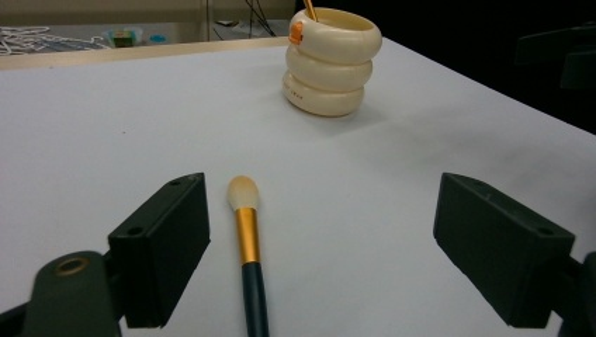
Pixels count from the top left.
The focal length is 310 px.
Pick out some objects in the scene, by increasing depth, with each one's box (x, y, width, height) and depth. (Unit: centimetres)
makeup brush: [228, 176, 40, 161], 23.3 cm
cream ceramic cup: [283, 8, 99, 109], 31.5 cm
white cable: [0, 27, 110, 29], 181.4 cm

